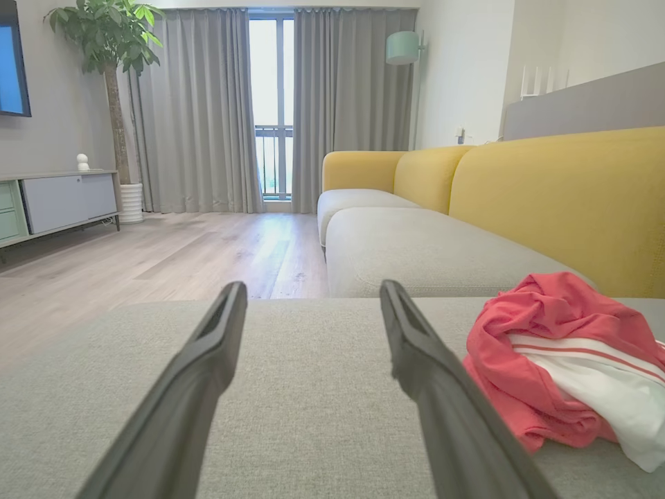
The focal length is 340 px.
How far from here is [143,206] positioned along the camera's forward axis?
374.6 cm

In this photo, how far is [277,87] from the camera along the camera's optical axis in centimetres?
373.3

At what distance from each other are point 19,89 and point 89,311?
1.815 m

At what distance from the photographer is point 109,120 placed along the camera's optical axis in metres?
3.129

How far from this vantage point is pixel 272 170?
12.923ft

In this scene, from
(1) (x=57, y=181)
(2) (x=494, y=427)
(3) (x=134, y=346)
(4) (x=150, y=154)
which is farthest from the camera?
(4) (x=150, y=154)

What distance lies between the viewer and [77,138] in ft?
8.836

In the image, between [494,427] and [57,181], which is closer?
[494,427]

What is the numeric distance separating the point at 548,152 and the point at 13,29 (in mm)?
3017

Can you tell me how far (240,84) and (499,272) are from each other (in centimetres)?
358.6

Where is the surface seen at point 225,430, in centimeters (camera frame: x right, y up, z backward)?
(-8.5, -14.3, -25.6)

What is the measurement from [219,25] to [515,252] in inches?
148.50

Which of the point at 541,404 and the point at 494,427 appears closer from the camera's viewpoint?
the point at 494,427

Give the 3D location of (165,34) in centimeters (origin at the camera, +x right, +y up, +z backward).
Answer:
(-171.4, 221.6, -341.4)

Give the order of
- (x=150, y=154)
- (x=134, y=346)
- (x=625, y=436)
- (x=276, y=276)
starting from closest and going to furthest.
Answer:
(x=625, y=436), (x=134, y=346), (x=276, y=276), (x=150, y=154)

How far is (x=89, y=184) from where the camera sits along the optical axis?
7.694 feet

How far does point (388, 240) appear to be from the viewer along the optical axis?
992 mm

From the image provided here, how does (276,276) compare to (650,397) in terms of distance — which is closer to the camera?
(650,397)

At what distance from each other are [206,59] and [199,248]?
92.41 inches

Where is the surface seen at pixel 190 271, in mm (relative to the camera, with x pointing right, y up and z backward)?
(-778, -120, -1811)

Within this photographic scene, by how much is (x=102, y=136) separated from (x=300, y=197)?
6.612 feet

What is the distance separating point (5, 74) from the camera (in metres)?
1.913

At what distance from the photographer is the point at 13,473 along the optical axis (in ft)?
0.690
